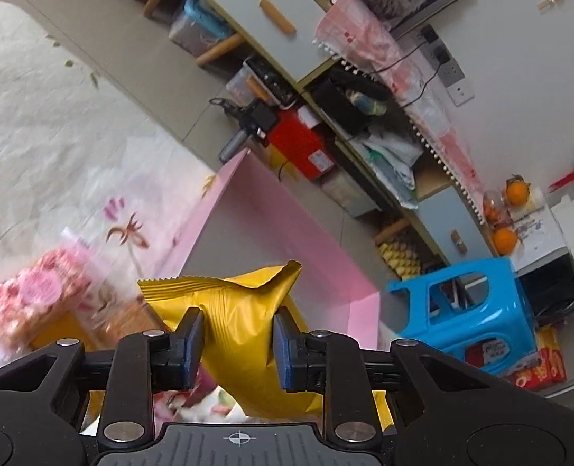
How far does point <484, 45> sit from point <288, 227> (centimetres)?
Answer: 114.6
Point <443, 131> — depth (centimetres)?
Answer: 113.3
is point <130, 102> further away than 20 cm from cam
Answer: yes
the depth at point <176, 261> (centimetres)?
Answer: 28.8
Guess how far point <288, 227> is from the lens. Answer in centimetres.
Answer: 44.9
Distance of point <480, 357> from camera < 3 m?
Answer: yes
